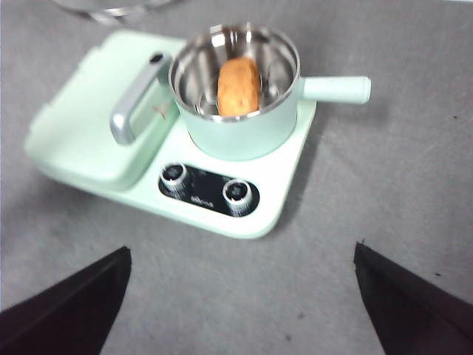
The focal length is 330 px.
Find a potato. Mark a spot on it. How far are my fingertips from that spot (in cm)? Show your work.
Where the fingertips would meet: at (245, 256), depth: about 12.3 cm
Potato: at (238, 86), depth: about 38.3 cm
Ahead = object depth - fingertip depth = 38.3 - 12.3 = 26.0 cm
Right of the fingertips: about -0.6 cm
Down from the fingertips: about -13.3 cm
Total distance = sqrt(ahead^2 + right^2 + down^2) = sqrt(26.0^2 + (-0.6)^2 + (-13.3)^2) = 29.2 cm
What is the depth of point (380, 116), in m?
0.508
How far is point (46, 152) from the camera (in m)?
0.431
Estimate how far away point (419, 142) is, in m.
0.476
